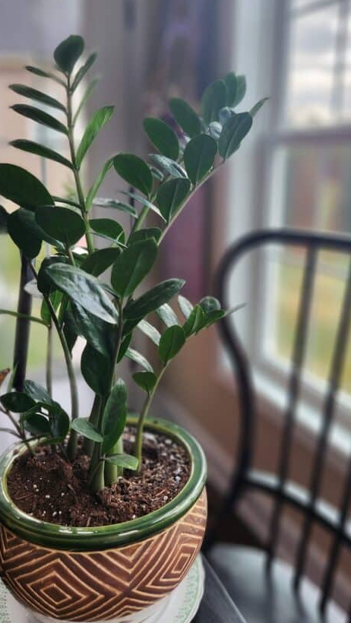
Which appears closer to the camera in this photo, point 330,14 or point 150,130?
point 150,130

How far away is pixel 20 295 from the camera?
748mm

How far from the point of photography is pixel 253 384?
1699 millimetres

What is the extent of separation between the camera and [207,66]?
5.37 ft

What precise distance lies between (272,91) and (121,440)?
1362 mm

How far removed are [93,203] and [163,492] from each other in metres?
0.24

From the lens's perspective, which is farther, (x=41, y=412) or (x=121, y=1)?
(x=121, y=1)

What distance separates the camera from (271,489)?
3.05ft

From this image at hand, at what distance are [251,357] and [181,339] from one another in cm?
141

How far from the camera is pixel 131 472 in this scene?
0.47m

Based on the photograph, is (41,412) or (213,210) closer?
(41,412)

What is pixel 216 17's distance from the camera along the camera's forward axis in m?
1.58

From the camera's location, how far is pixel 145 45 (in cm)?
201

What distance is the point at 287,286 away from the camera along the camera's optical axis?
1.64 meters

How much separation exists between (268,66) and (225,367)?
994mm

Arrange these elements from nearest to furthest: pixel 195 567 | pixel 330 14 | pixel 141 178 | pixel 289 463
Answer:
pixel 141 178, pixel 195 567, pixel 330 14, pixel 289 463

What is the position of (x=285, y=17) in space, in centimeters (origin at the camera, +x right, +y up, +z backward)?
(32, 85, -146)

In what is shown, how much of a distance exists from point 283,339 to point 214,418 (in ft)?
1.53

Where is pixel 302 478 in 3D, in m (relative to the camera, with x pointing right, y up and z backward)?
(0.37, -0.48, -1.53)

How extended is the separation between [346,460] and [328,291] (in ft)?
1.52

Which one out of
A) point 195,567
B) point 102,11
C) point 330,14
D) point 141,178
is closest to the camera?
point 141,178

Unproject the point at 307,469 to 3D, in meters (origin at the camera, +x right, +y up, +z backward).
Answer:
(0.38, -0.45, -1.50)

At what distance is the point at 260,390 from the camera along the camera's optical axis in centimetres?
166
